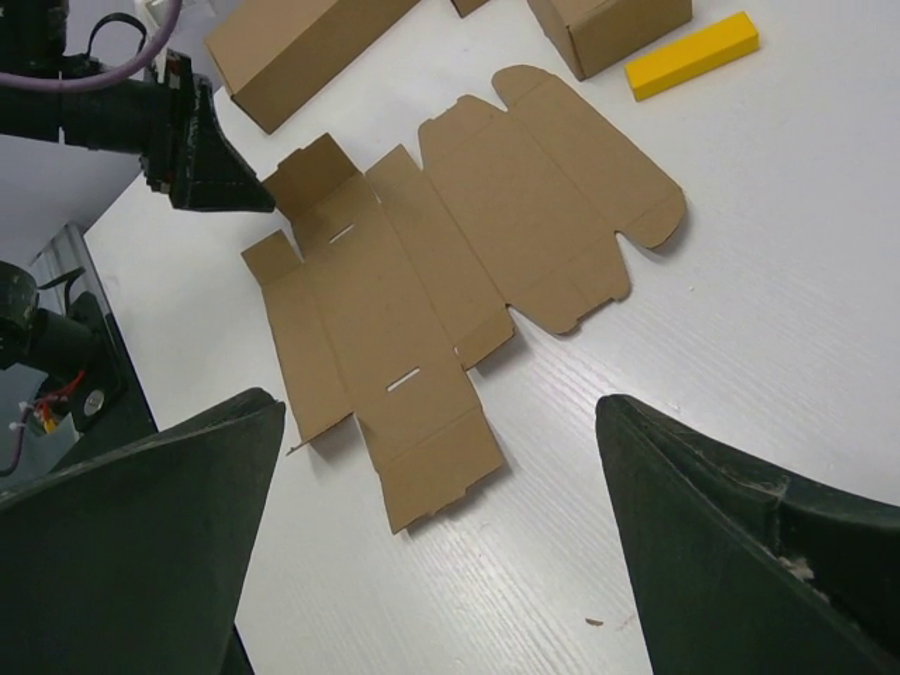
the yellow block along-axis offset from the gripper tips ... 12.9 inches
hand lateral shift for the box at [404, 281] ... left by 1.3 inches
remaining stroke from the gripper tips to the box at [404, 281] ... 9.5 inches
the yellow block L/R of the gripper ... right
